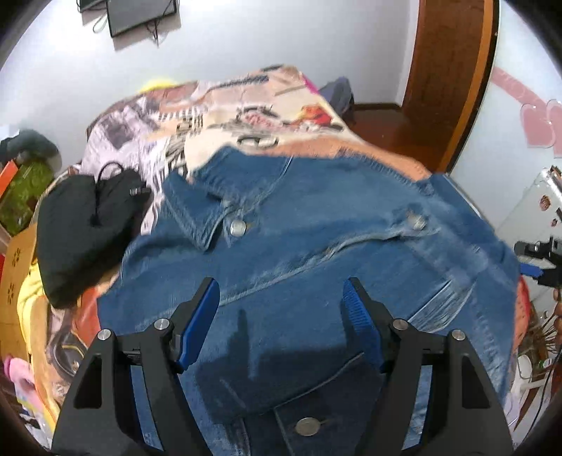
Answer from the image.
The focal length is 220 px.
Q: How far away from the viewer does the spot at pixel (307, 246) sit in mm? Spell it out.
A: One hundred ninety-three millimetres.
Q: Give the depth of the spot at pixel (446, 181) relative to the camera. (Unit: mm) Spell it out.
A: Two hundred thirty-eight millimetres.
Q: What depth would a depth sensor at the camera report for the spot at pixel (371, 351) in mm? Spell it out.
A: Seventy-one millimetres.
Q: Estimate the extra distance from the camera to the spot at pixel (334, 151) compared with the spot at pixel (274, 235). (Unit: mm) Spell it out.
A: Sixty-three millimetres.
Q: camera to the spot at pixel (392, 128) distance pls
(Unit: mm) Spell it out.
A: One thousand five hundred seven millimetres.
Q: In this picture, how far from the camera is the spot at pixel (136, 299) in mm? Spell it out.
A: Two hundred millimetres.
